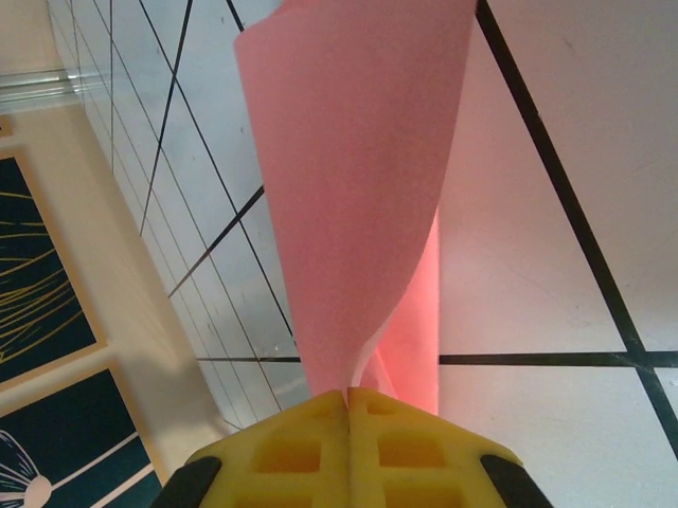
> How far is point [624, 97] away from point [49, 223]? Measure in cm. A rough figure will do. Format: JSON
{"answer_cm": 74}
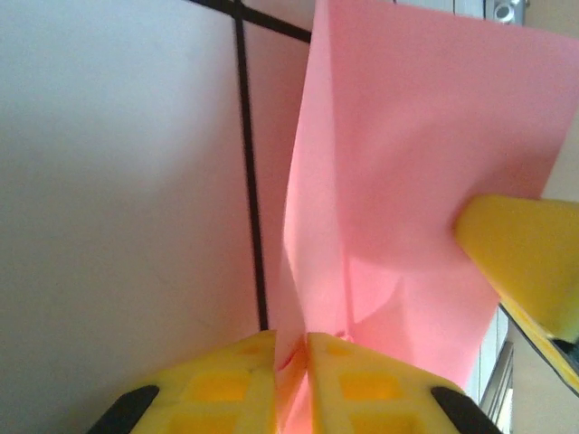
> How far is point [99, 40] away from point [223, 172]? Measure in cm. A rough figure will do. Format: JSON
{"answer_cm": 4}
